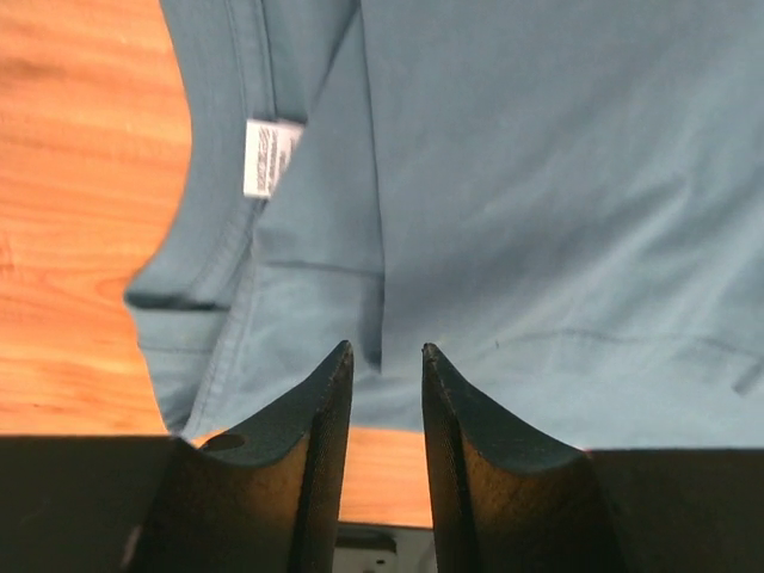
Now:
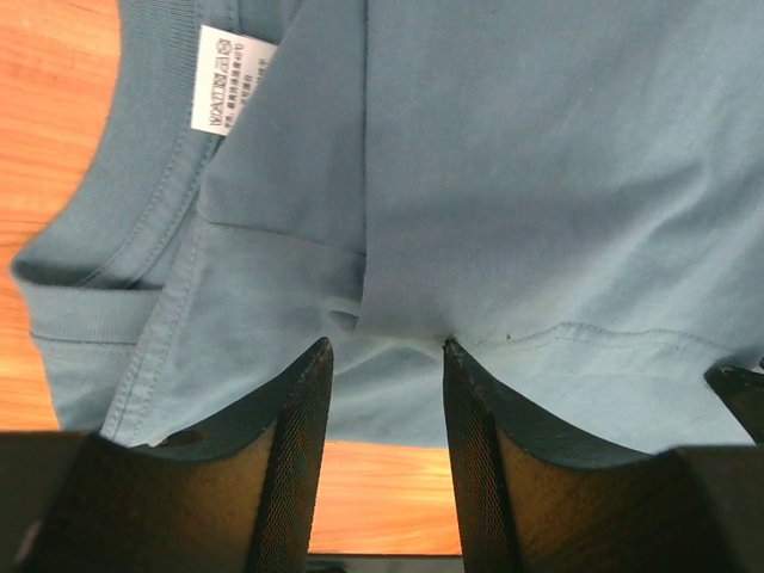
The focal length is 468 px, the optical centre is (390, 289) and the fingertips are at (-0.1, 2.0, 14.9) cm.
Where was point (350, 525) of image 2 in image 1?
[395, 500]
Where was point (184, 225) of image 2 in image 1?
[242, 263]
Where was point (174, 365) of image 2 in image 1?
[240, 370]
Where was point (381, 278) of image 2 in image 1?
[401, 299]
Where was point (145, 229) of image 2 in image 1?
[214, 266]
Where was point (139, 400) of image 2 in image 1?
[215, 396]
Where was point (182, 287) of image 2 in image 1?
[243, 310]
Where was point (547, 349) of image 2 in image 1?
[550, 352]
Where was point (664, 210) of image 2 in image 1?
[646, 232]
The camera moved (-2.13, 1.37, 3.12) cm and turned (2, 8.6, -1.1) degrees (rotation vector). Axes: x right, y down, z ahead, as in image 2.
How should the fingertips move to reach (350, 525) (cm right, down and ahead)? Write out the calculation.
In image 1: (395, 500)
Lens distortion: small
Corrected for the turn = (395, 500) rotated by (-2, -8.6, 1.1) degrees = (319, 522)
Shift in x = 319 − 350 = -31 px
Pixels from centre = 319 − 390 = -71 px
Depth = (focal length × move right − pixels from centre × move ahead) / shift = (468 × (-2.13) − (-71) × 3.12) / (-31) = (-996.84 − (-221.52)) / (-31) = -775.32 / (-31) = 25.0 cm
Right of the camera = (x − centre x) × depth / focal length = (350 − 390) × 25.0 / 468 = -2.1 cm
Down from the camera = (y − centre y) × depth / focal length = (525 − 289) × 25.0 / 468 = 12.6 cm
From the fingertips = (right, down, depth) − fingertips = (-2.1, 12.6, 25.0) − (-0.1, 2.0, 14.9) = (-2.0, 10.6, 10.1) cm
Between the fingers? no
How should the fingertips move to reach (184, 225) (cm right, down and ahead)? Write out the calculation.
In image 1: (242, 263)
Lens distortion: small
Corrected for the turn = (242, 263) rotated by (-2, -8.6, 1.1) degrees = (161, 275)
Shift in y = 275 − 225 = 50 px
Pixels from centre = 275 − 289 = -14 px
Depth = (focal length × move down − pixels from centre × move ahead) / shift = (468 × 1.37 − (-14) × 3.12) / 50 = (641.16 − (-43.68)) / 50 = 684.84 / 50 = 13.7 cm
Right of the camera = (x − centre x) × depth / focal length = (184 − 390) × 13.7 / 468 = -6.0 cm
Down from the camera = (y − centre y) × depth / focal length = (225 − 289) × 13.7 / 468 = -1.9 cm
From the fingertips = (right, down, depth) − fingertips = (-6.0, -1.9, 13.7) − (-0.1, 2.0, 14.9) = (-5.9, -3.9, -1.2) cm
Between the fingers? no
